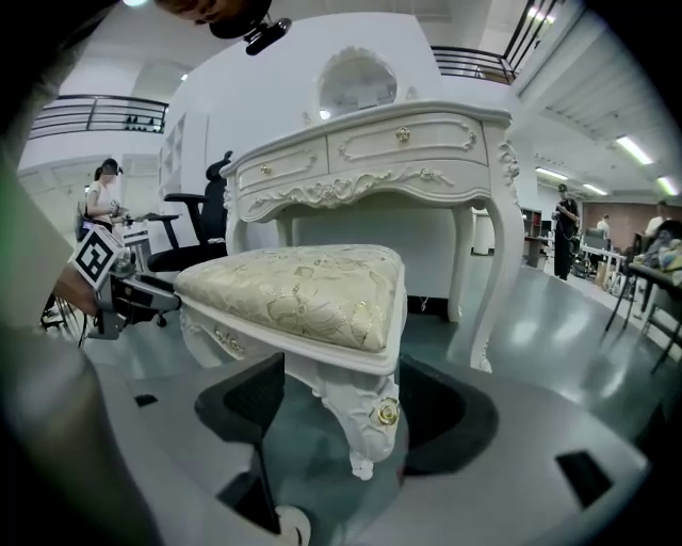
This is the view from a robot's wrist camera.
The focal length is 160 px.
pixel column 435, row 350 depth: 0.552 m
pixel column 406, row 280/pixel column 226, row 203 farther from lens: pixel column 406, row 280
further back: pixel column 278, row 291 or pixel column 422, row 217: pixel column 422, row 217
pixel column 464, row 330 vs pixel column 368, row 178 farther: pixel column 464, row 330
